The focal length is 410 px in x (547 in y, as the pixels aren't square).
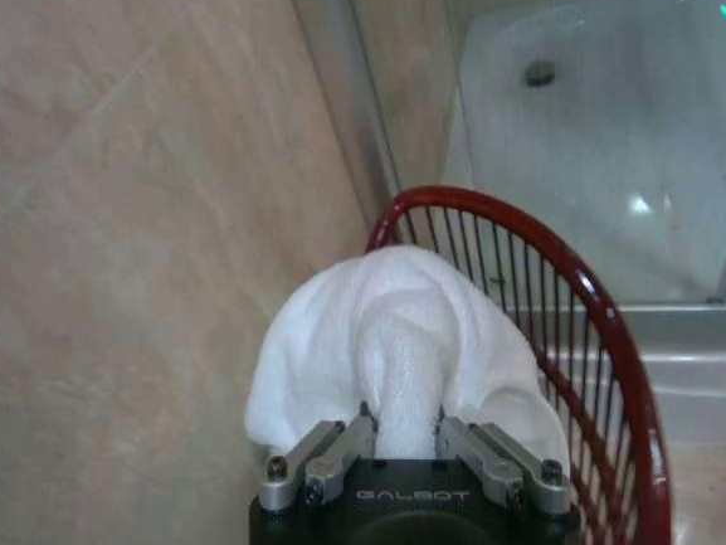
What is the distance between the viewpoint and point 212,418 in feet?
0.91

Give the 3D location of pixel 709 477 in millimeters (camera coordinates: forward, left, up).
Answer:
(535, -476, -211)

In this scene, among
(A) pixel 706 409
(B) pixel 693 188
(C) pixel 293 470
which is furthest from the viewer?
(A) pixel 706 409

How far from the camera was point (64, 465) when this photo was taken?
0.20 meters

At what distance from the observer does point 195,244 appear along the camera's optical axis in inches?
10.52

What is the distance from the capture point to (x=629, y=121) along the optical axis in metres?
0.36

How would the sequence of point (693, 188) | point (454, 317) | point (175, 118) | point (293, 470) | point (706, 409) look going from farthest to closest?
point (706, 409), point (693, 188), point (175, 118), point (454, 317), point (293, 470)

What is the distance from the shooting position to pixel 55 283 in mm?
196

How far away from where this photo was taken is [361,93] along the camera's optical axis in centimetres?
39.6

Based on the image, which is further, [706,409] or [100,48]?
[706,409]

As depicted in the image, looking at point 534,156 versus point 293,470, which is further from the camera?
point 534,156

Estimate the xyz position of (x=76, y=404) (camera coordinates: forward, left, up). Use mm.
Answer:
(203, 139, -48)

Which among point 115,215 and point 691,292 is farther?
point 691,292

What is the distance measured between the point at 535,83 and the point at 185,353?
0.34 m

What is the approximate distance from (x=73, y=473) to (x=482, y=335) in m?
0.20

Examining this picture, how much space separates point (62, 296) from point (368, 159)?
294mm

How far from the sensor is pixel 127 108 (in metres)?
0.23

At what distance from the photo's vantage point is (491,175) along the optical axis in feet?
1.43

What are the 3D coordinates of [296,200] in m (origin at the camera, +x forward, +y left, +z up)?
(0.363, 0.057, 0.047)

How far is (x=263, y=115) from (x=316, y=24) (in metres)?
0.09

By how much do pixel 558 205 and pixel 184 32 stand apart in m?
0.37

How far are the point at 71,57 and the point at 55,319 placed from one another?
9.4 cm

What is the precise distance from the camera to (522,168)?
1.385ft
